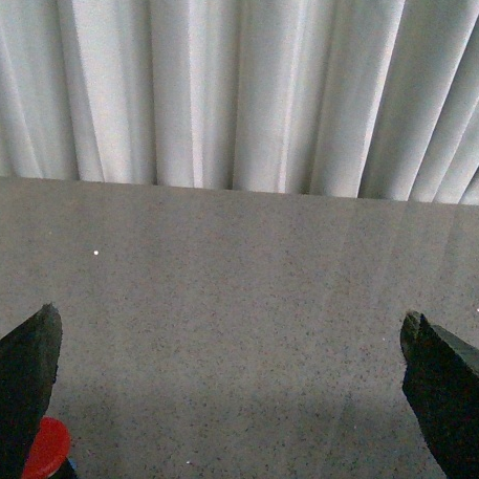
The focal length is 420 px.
What is the current distance between the fingertips and the red-looking round cap?
1: 199 millimeters 2: 292 millimeters

1

